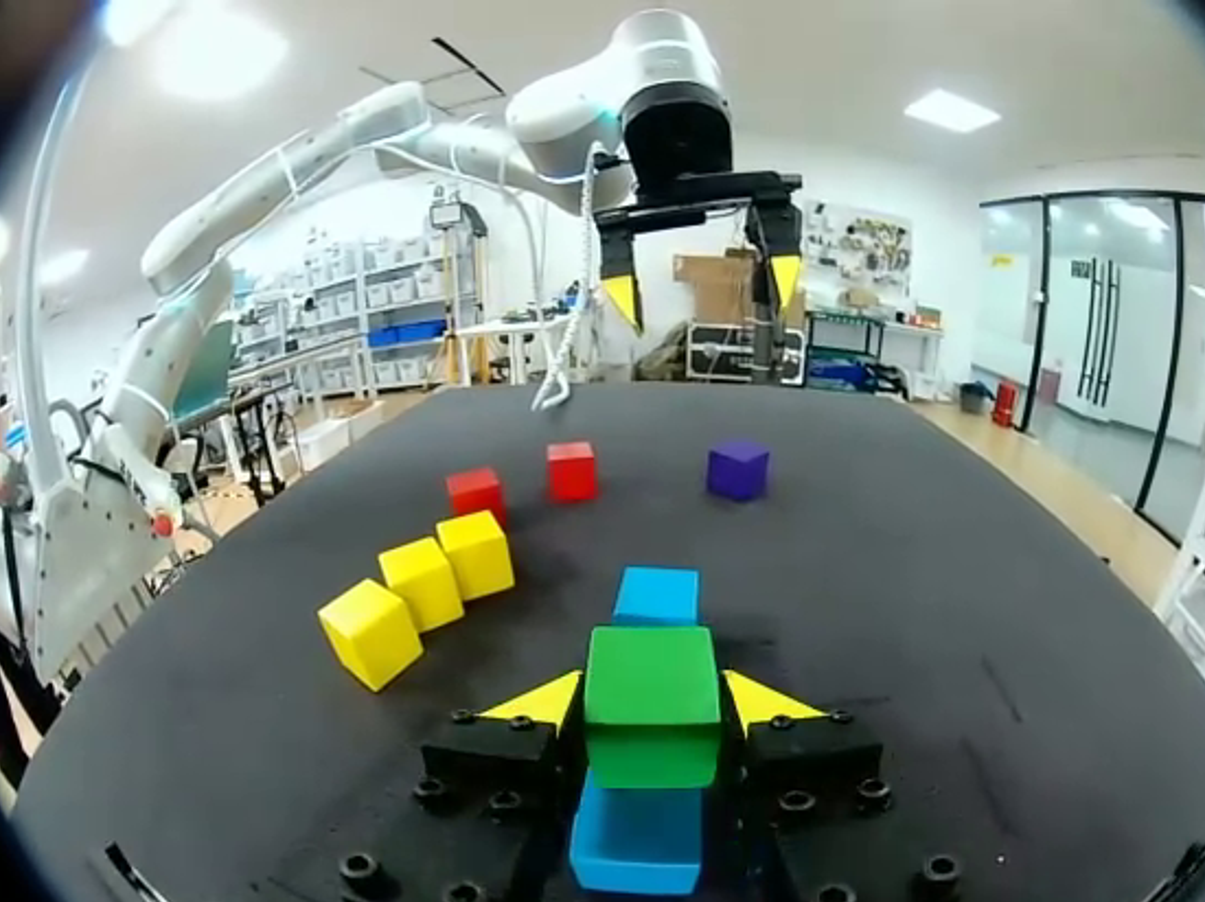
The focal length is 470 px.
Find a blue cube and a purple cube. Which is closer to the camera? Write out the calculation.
Blue cube: at (658, 596), depth: about 17.1 cm
Purple cube: at (735, 460), depth: about 30.2 cm
Depths: 17.1 < 30.2
Answer: blue cube
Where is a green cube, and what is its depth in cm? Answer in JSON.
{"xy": [651, 677], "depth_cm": 9.6}
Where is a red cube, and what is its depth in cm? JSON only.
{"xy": [570, 460], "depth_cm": 29.6}
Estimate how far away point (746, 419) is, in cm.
47.7
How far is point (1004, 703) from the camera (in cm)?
14.4
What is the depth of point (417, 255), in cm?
348.9
